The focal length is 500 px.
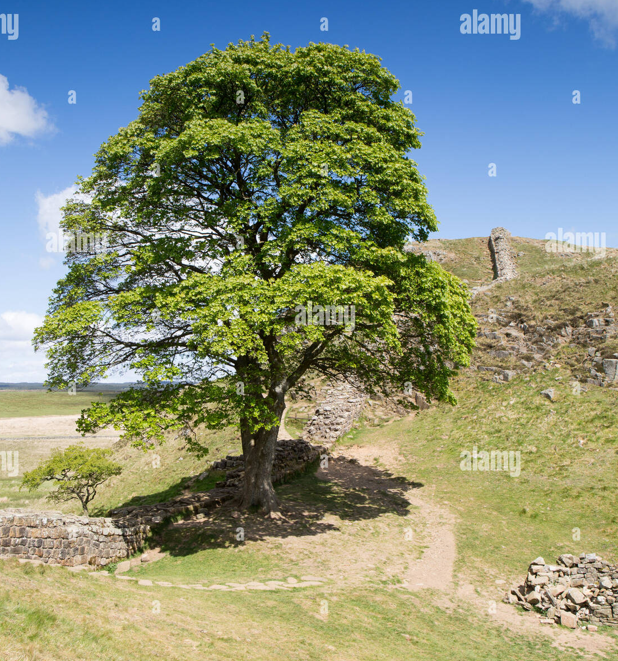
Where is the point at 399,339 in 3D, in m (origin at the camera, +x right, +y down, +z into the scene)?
(3.61, 0.35, 19.92)

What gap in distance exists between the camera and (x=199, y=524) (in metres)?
18.6

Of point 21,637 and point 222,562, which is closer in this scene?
point 21,637

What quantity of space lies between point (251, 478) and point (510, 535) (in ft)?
33.6

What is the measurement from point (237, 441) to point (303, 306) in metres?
17.3

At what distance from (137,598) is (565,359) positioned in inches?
1124

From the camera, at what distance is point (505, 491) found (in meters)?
22.6

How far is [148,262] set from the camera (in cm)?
1708

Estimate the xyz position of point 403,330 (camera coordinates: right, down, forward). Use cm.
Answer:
(387, -1, 2047)

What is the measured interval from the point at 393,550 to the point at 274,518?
180 inches

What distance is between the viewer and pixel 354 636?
36.7 ft

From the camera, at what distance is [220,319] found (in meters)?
15.1

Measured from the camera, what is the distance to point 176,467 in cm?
2960

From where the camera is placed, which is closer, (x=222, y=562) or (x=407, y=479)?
(x=222, y=562)

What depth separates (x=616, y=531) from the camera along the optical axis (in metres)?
18.6

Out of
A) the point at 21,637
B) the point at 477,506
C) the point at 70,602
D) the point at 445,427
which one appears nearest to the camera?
the point at 21,637

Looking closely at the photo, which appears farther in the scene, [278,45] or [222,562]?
[278,45]

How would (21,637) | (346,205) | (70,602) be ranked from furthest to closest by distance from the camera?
1. (346,205)
2. (70,602)
3. (21,637)

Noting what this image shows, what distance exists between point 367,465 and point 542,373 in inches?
503

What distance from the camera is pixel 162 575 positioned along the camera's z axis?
14.7m

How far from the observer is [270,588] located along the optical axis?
13.8 m

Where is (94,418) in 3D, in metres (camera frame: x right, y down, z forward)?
(-6.63, 2.72, 15.75)

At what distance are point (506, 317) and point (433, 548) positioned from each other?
24374 mm
